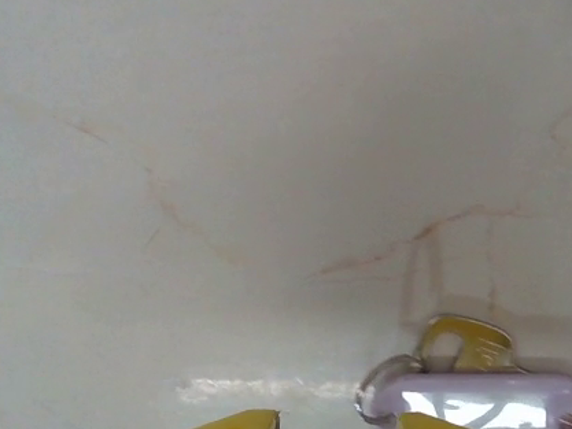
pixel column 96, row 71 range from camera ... 12.4 centimetres
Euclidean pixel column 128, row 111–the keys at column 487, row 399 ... 10.2 centimetres
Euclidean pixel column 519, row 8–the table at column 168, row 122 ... 7.5 centimetres
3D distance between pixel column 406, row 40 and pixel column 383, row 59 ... 0.6 centimetres
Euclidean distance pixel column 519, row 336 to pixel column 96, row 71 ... 10.8 centimetres
